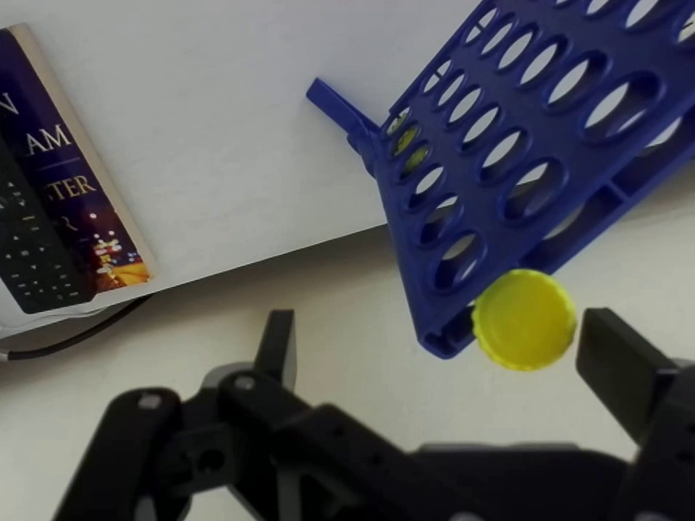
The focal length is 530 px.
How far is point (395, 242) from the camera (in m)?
0.23
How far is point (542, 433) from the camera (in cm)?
30.6
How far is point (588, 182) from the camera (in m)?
0.15
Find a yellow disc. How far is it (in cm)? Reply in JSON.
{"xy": [525, 308], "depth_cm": 16.5}
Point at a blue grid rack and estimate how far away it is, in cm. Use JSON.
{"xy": [509, 172], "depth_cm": 19.1}
